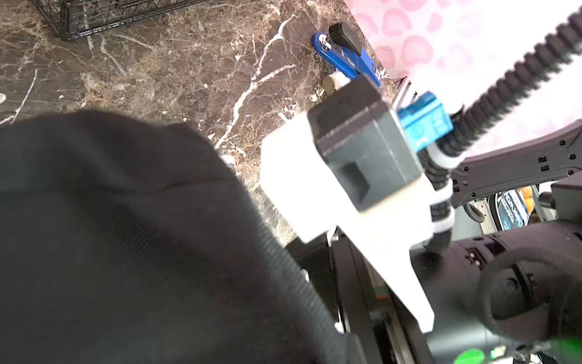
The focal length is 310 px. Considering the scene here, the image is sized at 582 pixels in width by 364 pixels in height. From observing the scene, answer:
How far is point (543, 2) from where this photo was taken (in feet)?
1.539

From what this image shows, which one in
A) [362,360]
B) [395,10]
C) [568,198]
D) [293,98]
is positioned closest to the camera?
[362,360]

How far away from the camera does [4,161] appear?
100mm

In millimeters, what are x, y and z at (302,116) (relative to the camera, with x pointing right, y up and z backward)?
(4, 19, -95)

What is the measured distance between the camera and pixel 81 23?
34.2 centimetres

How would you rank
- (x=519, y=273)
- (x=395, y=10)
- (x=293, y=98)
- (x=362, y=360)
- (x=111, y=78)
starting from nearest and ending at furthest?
(x=362, y=360)
(x=519, y=273)
(x=111, y=78)
(x=293, y=98)
(x=395, y=10)

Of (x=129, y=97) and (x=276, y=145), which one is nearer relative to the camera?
(x=276, y=145)

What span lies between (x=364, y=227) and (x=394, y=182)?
0.017 m

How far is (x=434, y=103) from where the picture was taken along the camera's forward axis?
0.093 metres

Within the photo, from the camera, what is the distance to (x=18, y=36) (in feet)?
1.027

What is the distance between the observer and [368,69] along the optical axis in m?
0.546

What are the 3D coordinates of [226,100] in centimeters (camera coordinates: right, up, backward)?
(-8.1, 10.1, -42.3)

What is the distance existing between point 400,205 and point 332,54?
49.7cm

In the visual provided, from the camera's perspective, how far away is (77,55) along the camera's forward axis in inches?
13.25

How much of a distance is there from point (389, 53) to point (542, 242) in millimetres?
644

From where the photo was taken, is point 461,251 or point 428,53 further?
point 428,53

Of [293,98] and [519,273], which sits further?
[293,98]

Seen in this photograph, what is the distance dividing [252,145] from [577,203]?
1.177ft

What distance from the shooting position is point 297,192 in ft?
0.293

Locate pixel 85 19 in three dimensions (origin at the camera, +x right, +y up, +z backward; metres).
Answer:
(-0.206, 0.156, -0.345)

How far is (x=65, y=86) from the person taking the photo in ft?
1.076

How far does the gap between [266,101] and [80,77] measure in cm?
21.1

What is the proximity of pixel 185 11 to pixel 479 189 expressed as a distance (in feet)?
1.490
